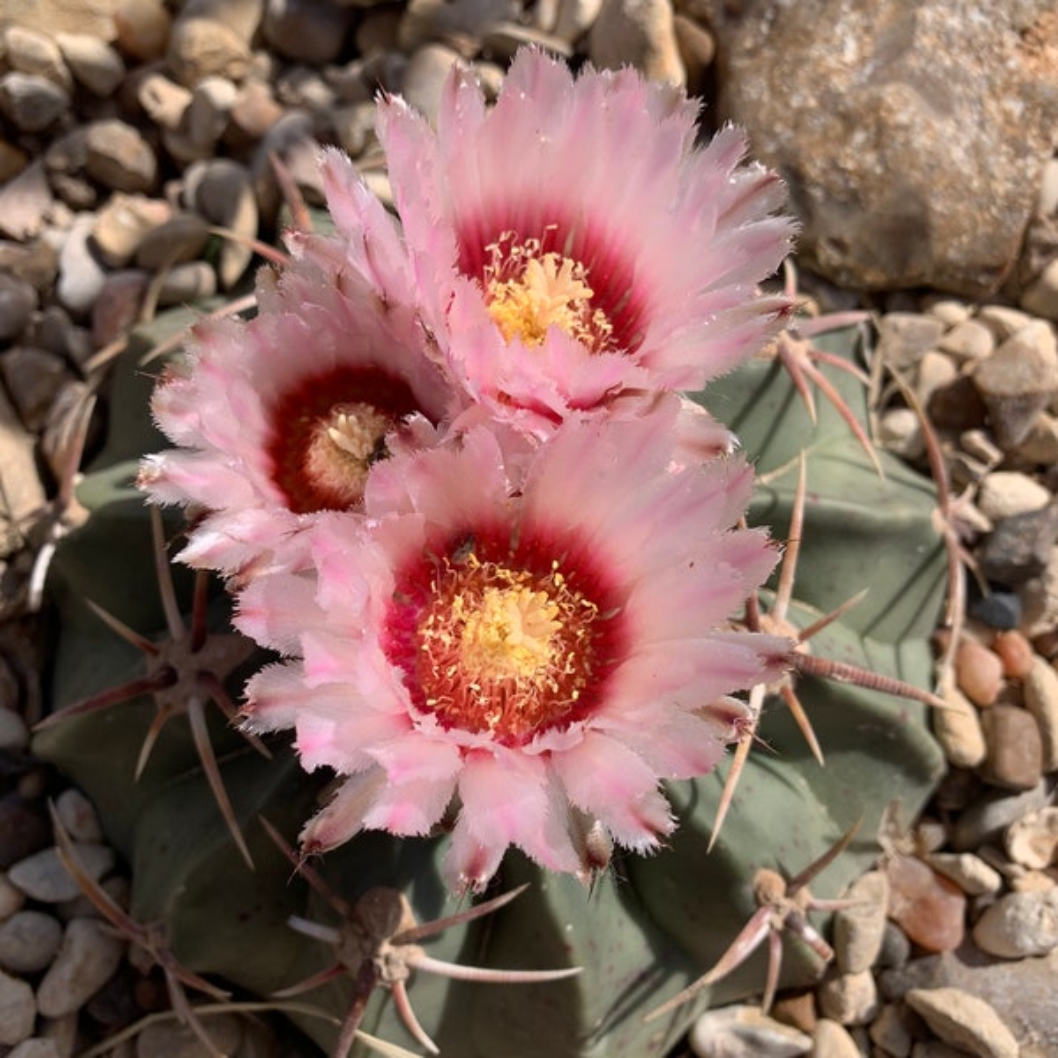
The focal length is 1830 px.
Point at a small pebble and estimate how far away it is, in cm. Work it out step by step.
Location: (80, 967)
Edge pixels: (44, 1014), (108, 926)
Size in pixels = √((108 − 44)² + (1014 − 926)²) = 109 px
Actual size ≈ 2.0 cm
Distance = focal length × actual size / size in pixels = 1830 × 2.0 / 109 = 33.6 cm
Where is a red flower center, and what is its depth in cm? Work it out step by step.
Location: (501, 639)
Edge pixels: (388, 619), (616, 658)
Size in pixels = √((616 − 388)² + (658 − 619)²) = 231 px
Actual size ≈ 3.0 cm
Distance = focal length × actual size / size in pixels = 1830 × 3.0 / 231 = 23.8 cm
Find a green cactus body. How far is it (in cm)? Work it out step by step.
Location: (551, 916)
Edge pixels: (113, 838), (917, 718)
Size in pixels = √((917 − 113)² + (838 − 718)²) = 813 px
Actual size ≈ 13.3 cm
Distance = focal length × actual size / size in pixels = 1830 × 13.3 / 813 = 29.9 cm
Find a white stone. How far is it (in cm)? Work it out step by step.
Location: (861, 923)
Edge pixels: (849, 972), (875, 871)
Size in pixels = √((875 − 849)² + (972 − 871)²) = 104 px
Actual size ≈ 1.9 cm
Distance = focal length × actual size / size in pixels = 1830 × 1.9 / 104 = 33.4 cm
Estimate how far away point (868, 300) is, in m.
0.41
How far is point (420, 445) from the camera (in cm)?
21.2
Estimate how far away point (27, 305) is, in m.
0.39
